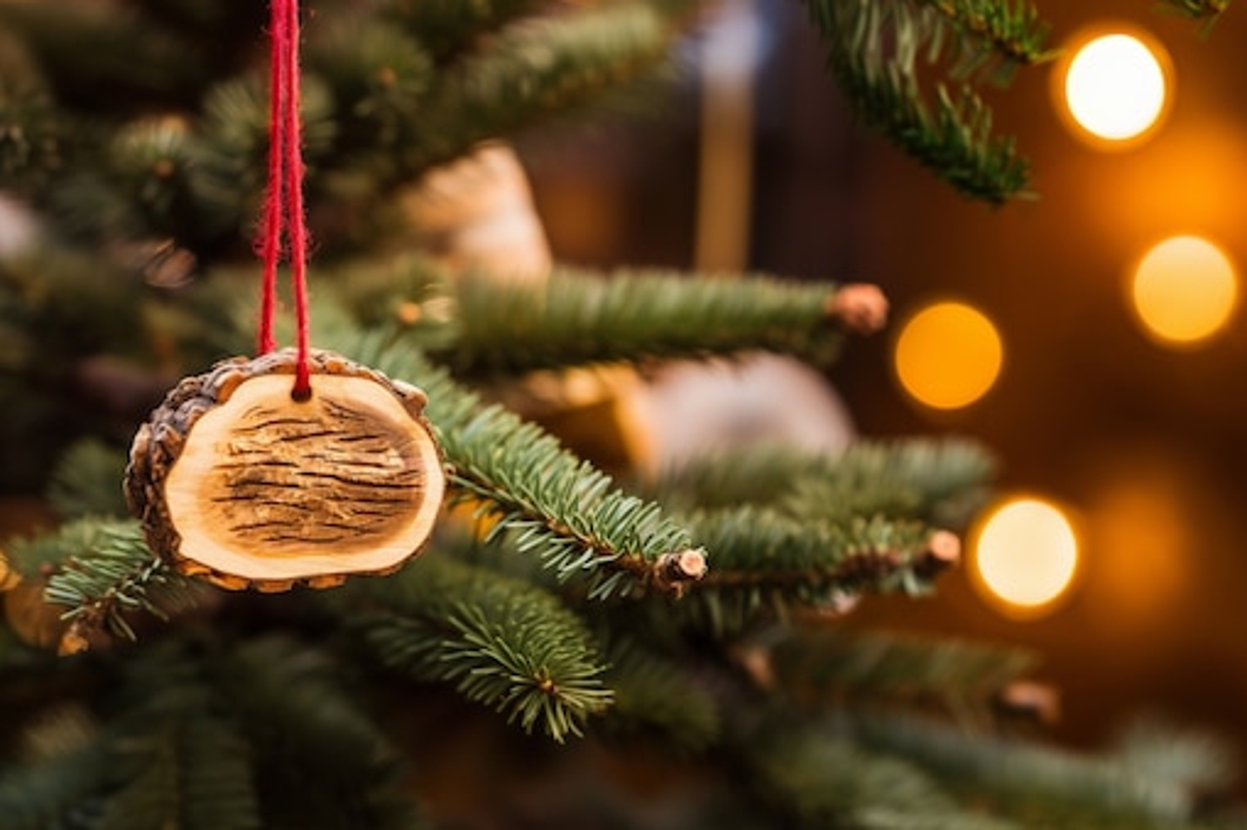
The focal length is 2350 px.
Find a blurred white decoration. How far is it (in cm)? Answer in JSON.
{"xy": [736, 410], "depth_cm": 72.1}
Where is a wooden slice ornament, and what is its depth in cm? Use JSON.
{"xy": [287, 473], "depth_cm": 44.4}
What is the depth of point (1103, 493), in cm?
80.4
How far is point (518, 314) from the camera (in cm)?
57.3
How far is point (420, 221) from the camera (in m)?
0.629
